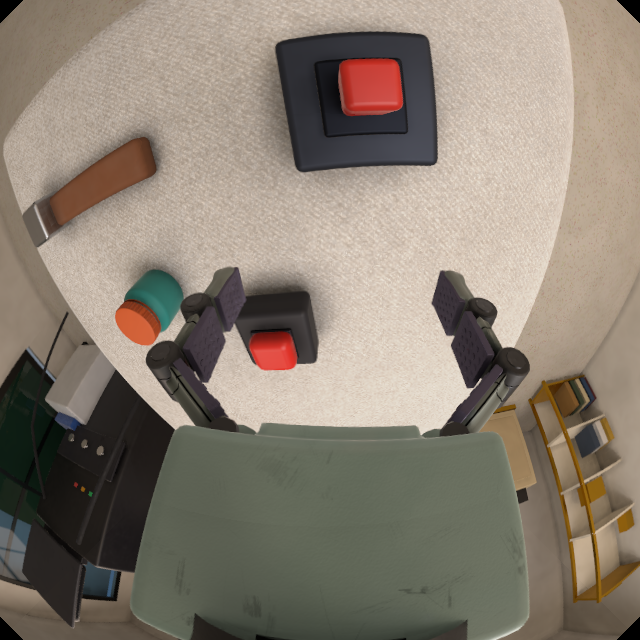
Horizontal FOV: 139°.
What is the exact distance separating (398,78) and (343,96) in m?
0.035

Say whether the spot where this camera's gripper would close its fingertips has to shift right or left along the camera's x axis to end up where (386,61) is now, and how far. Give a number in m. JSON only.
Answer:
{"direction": "right", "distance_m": 0.027}

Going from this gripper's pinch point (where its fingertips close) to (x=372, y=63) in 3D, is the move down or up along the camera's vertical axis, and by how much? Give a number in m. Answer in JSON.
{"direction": "up", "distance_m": 0.125}

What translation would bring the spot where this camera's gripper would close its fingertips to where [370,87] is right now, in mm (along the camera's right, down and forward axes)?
(18, -113, -32)

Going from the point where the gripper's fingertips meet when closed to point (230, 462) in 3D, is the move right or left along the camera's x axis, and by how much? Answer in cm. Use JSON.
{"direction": "left", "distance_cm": 2.8}

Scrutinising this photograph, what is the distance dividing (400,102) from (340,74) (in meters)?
0.039

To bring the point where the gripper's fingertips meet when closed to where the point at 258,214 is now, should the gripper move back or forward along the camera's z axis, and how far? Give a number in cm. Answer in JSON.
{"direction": "forward", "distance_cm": 15.2}

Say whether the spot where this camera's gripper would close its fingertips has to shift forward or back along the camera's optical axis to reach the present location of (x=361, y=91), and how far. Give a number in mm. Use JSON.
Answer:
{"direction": "back", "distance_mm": 29}

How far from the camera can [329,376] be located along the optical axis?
0.487 meters

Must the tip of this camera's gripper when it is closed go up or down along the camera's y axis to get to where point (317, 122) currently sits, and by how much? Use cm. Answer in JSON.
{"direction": "up", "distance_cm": 14.2}

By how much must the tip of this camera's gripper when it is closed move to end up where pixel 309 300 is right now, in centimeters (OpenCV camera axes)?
(-2.4, -0.5, 20.0)

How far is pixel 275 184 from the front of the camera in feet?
0.872

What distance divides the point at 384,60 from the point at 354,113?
4.4cm

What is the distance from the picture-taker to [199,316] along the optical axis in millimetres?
108

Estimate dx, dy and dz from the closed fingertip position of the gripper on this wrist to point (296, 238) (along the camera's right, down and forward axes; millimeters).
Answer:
(-39, -80, 172)

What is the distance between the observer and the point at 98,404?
1.506 meters

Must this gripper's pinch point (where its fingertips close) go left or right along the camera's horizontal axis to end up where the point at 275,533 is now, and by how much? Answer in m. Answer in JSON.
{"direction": "left", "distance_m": 0.018}

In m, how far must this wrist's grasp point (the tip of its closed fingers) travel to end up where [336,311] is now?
0.245

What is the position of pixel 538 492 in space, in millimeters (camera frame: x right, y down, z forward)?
(2685, 2120, 1925)

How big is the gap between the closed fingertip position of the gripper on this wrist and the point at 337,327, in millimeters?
268
